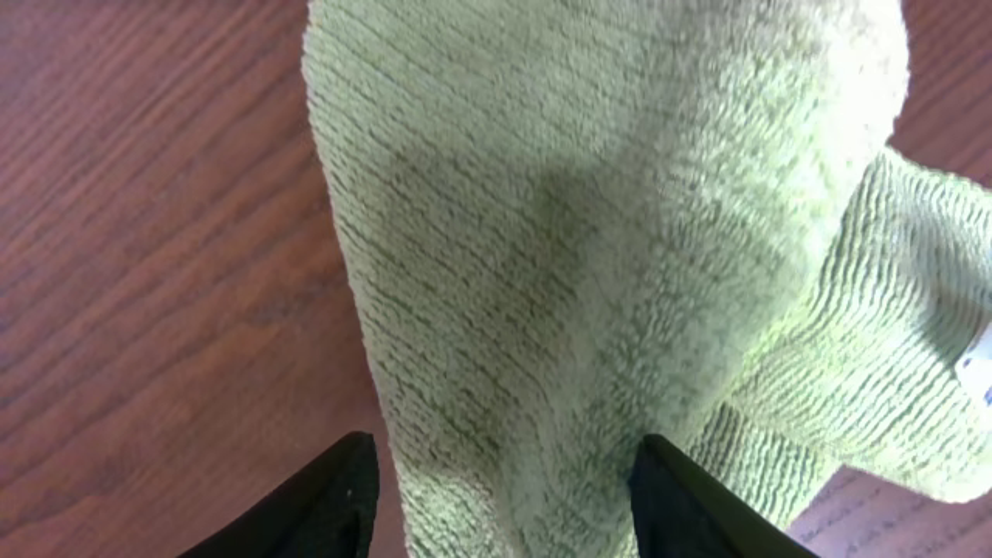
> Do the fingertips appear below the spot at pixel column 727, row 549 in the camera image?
No.
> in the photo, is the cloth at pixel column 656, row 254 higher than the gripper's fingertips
Yes.
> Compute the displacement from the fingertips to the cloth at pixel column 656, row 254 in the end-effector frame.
Roughly 3.3 cm to the right, 3.1 cm up and 2.5 cm forward.
